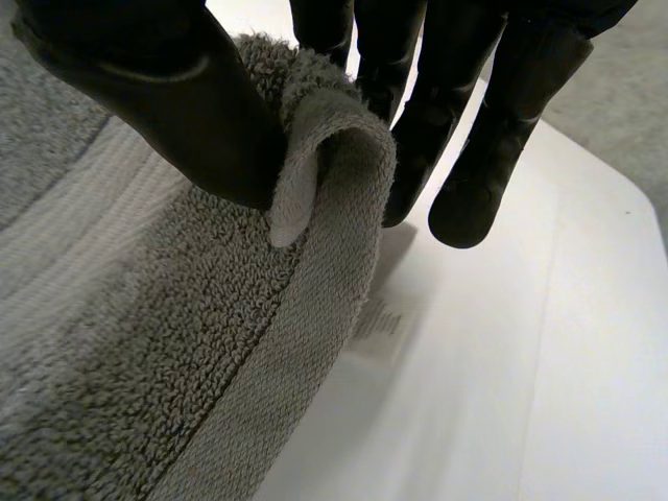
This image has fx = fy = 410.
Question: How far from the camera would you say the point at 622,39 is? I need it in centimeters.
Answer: 46.1 centimeters

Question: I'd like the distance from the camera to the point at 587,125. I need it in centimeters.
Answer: 52.0 centimeters

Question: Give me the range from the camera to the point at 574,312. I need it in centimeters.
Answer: 28.4 centimeters

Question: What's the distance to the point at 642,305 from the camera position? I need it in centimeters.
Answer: 34.0 centimeters

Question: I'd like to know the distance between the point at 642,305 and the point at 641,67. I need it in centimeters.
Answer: 29.9 centimeters

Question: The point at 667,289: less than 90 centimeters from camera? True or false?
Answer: true

